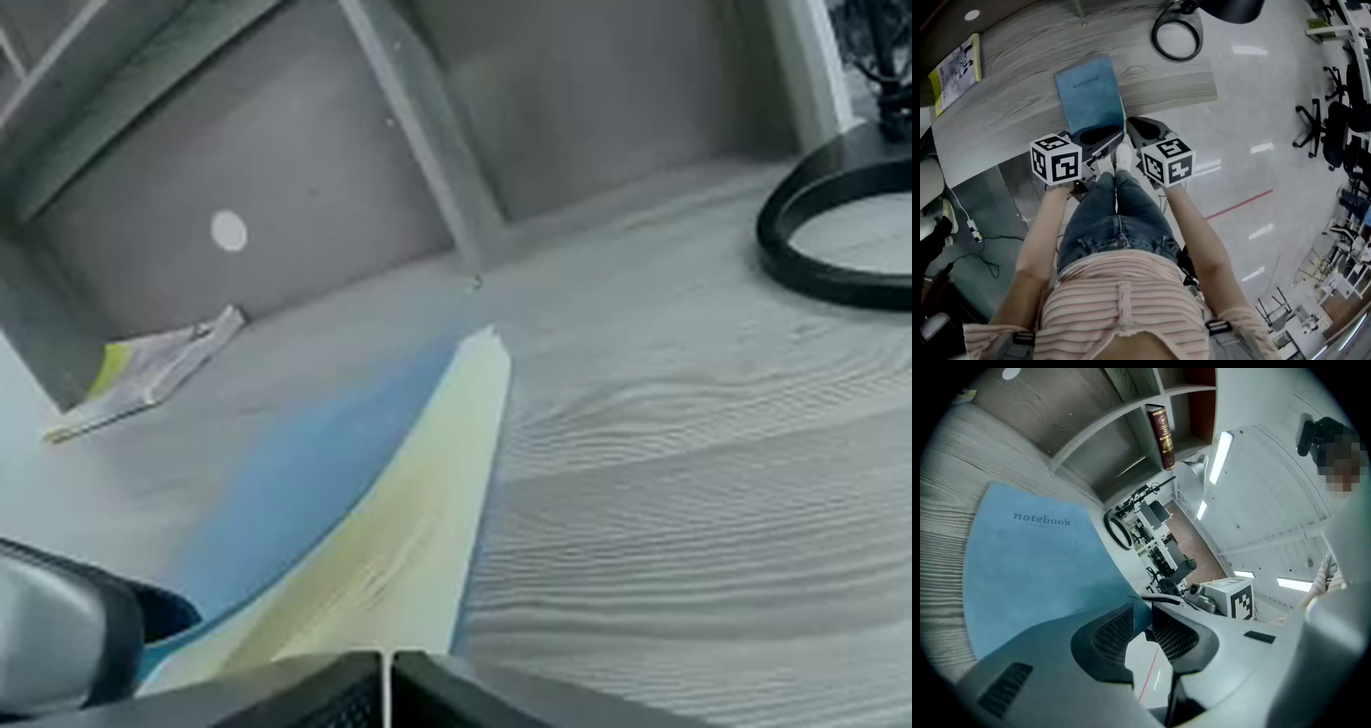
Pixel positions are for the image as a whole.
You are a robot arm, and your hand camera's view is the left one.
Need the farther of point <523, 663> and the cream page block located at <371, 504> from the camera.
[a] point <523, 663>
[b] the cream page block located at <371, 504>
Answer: [b] the cream page block located at <371, 504>
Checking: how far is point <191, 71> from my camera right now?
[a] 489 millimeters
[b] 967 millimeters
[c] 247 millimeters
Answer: [a] 489 millimeters
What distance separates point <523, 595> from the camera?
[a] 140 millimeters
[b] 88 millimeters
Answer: [a] 140 millimeters
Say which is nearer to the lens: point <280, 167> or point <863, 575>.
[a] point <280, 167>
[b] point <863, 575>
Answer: [b] point <863, 575>
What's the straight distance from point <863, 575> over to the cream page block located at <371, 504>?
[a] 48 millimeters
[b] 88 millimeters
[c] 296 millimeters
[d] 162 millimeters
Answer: [d] 162 millimeters
